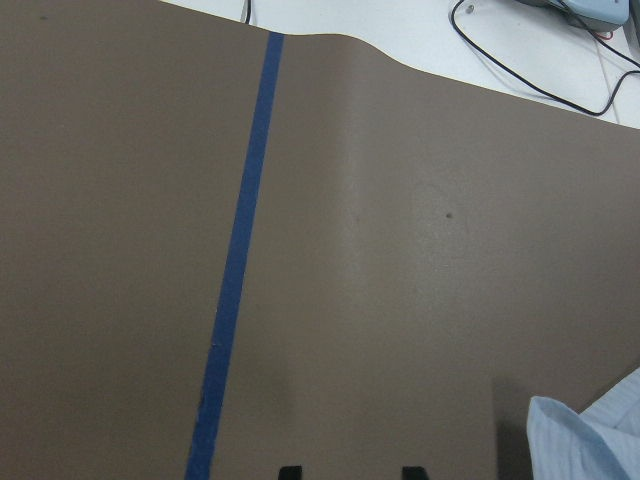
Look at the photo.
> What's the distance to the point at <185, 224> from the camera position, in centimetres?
around 24.0 centimetres
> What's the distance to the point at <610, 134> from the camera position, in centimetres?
around 36.0 centimetres
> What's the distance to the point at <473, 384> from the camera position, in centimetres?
around 24.2 centimetres
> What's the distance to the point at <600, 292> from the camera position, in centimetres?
around 29.0 centimetres
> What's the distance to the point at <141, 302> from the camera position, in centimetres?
around 21.7 centimetres
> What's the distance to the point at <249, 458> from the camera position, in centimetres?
around 20.1 centimetres
